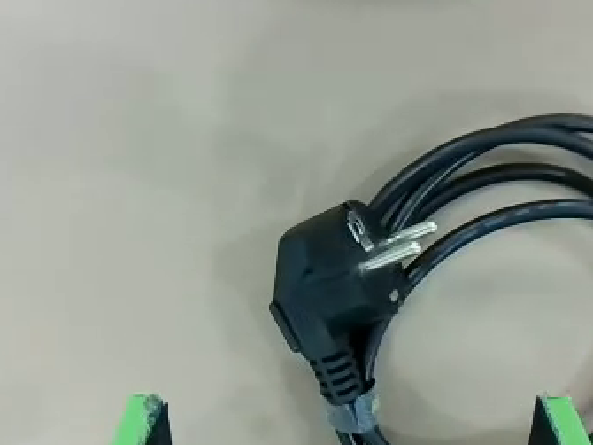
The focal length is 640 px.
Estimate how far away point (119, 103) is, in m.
0.21
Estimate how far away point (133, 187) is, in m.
0.21
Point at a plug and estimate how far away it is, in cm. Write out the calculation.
Pixel: (342, 281)
Opposite edges: (276, 266), (389, 316)
Span in the image = √((389 - 276)² + (316 - 266)²) = 124 px
Actual span ≈ 3.7 cm
Depth = focal length · actual span / span in the image = 640 · 3.7 / 124 = 19.1 cm
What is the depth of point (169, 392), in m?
0.23
